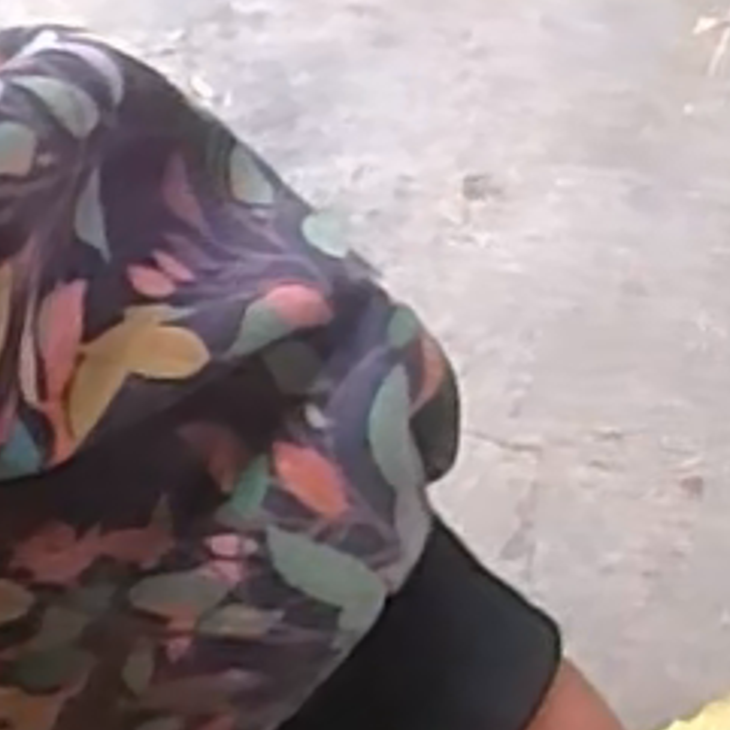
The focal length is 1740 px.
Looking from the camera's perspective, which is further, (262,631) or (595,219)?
(595,219)

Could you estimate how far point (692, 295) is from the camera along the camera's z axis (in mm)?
510

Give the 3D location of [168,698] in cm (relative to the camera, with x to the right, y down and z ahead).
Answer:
(-3.4, 5.7, 29.6)

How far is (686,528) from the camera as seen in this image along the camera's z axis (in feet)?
1.571

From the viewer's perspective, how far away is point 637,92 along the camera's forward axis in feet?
1.768

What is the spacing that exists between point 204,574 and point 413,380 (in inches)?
1.95

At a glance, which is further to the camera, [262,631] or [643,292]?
[643,292]

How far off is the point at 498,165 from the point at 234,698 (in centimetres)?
26.7

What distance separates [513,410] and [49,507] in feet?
0.701

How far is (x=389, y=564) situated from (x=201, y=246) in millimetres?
64

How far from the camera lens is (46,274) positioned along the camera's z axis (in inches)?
11.19

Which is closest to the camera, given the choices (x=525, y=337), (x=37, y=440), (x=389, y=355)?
(x=37, y=440)

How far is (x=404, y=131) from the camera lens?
0.531 meters

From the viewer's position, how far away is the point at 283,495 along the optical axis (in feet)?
0.964

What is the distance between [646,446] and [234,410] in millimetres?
213

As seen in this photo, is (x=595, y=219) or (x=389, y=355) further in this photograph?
(x=595, y=219)

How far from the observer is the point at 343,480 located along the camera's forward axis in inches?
11.56

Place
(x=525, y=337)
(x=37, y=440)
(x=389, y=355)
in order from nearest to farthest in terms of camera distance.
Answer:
1. (x=37, y=440)
2. (x=389, y=355)
3. (x=525, y=337)

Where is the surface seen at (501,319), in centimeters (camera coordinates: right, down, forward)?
(3.9, -1.3, 50.4)

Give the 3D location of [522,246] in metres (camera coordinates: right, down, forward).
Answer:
(0.046, -0.034, 0.517)

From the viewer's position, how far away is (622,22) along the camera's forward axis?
1.805ft

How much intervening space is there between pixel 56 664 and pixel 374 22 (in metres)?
0.300

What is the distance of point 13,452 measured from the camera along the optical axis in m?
0.268
